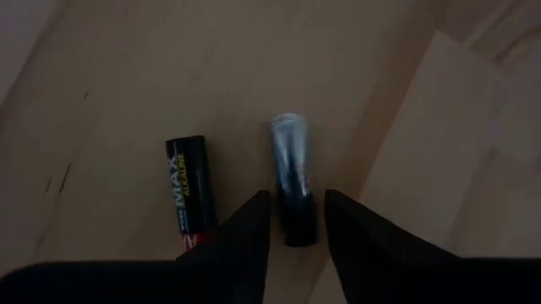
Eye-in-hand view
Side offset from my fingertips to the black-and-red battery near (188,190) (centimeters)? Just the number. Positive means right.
-4.0
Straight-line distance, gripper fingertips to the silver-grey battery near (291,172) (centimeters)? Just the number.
1.4
